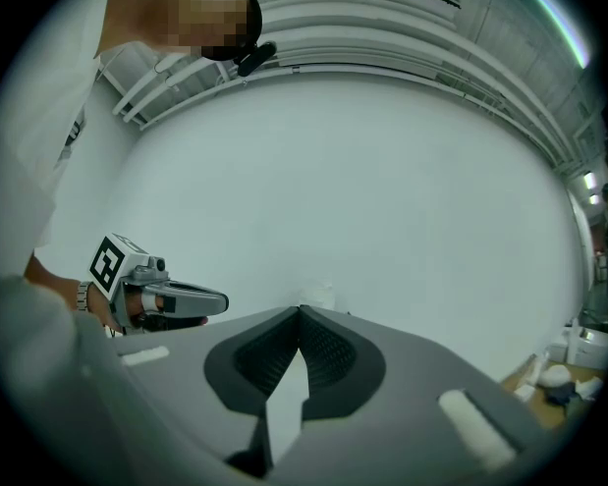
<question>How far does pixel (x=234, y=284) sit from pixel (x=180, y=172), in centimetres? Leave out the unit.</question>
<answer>74.5</answer>
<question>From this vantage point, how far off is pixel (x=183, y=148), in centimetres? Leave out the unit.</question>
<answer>71.1</answer>
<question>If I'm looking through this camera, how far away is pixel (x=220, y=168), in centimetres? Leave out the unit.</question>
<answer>59.8</answer>
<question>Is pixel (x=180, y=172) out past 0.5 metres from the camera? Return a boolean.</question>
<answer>True</answer>
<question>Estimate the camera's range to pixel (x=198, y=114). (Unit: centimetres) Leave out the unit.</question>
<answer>82.0</answer>
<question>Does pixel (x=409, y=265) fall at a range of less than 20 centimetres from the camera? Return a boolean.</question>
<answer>False</answer>
